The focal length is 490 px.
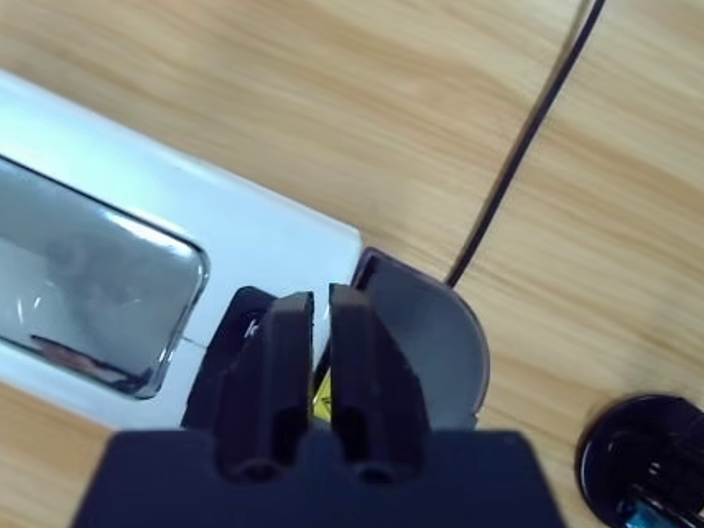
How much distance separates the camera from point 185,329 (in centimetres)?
13.7

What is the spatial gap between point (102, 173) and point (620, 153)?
358 millimetres

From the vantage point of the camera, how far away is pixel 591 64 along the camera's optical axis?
37.7cm

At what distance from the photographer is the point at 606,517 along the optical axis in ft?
1.196

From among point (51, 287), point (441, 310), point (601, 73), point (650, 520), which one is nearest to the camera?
point (51, 287)

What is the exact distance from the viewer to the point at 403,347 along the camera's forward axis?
196 mm

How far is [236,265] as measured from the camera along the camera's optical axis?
0.471 feet

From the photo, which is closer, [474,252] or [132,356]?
[132,356]

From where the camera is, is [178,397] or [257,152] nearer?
[178,397]

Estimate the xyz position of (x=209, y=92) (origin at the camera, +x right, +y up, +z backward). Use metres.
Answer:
(-0.101, 0.121, -0.357)

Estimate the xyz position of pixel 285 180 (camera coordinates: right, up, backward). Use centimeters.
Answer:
(-4.8, 6.0, -36.0)

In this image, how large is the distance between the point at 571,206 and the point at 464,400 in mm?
232

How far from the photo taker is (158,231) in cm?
14.2

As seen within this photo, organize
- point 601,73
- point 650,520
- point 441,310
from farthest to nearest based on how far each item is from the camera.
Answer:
point 601,73 > point 650,520 > point 441,310

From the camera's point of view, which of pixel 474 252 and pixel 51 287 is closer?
pixel 51 287

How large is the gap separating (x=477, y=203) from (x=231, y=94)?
0.193 m

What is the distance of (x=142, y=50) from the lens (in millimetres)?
354

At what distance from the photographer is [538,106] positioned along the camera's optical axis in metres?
0.374

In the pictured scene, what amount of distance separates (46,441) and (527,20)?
46.7cm

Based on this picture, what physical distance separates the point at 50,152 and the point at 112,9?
0.869ft

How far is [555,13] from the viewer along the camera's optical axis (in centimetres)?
37.6

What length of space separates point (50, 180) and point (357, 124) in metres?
0.253

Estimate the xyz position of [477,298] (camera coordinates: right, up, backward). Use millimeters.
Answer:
(93, -26, -369)
